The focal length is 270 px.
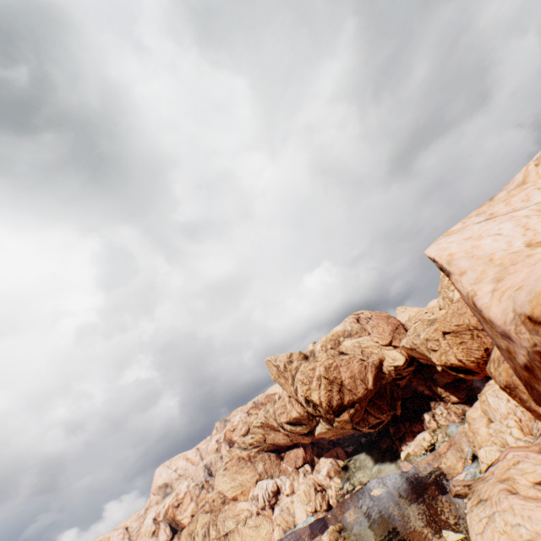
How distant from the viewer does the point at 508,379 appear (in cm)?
1628

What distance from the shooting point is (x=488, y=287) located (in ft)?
26.9

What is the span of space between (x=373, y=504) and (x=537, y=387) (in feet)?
265

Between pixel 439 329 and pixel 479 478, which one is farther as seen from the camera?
pixel 439 329

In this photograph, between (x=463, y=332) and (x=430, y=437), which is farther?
(x=430, y=437)

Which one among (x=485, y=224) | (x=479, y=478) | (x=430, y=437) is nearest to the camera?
(x=485, y=224)

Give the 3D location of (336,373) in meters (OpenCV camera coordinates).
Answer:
(18.04, 28.29, 74.50)

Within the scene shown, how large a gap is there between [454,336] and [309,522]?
6897 cm

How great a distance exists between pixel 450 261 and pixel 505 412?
5722cm

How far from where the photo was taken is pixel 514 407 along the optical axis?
48.5m

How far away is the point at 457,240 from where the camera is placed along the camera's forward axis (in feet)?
36.9

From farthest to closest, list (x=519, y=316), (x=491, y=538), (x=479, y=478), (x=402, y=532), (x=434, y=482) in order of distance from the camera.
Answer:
(x=434, y=482) > (x=402, y=532) > (x=479, y=478) > (x=491, y=538) > (x=519, y=316)

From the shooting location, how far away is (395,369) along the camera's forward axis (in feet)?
259

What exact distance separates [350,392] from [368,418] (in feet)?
45.5

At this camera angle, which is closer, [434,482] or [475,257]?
[475,257]

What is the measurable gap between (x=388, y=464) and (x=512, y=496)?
81.1 meters

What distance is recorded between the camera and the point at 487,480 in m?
17.9

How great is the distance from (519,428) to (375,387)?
3279 centimetres

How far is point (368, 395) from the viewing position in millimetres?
72688

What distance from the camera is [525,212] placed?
10.2m

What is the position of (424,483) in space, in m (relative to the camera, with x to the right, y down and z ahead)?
(34.34, 47.33, 60.22)

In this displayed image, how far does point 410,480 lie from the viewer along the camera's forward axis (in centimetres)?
6531

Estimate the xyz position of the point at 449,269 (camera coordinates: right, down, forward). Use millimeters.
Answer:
(6516, -46, 9859)
